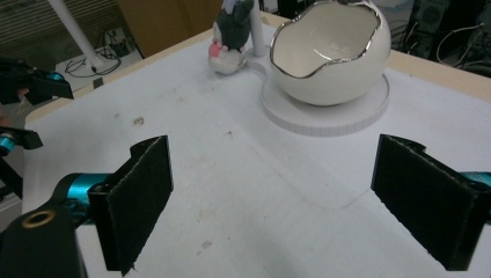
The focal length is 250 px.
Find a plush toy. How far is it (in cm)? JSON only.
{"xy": [232, 21], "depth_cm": 36.9}
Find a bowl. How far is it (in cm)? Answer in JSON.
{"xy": [329, 51], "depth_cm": 33.4}
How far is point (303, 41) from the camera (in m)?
0.334
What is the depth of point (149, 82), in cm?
46.9
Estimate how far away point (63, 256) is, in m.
0.047
